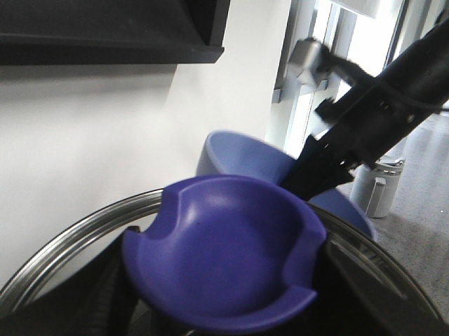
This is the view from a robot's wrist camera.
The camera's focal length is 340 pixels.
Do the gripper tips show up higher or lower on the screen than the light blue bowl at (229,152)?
Lower.

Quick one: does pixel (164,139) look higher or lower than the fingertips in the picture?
Higher.

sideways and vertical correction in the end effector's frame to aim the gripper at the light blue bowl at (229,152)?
Right 0.008 m and down 0.038 m.

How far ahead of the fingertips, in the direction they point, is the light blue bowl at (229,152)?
About 0.201 m.

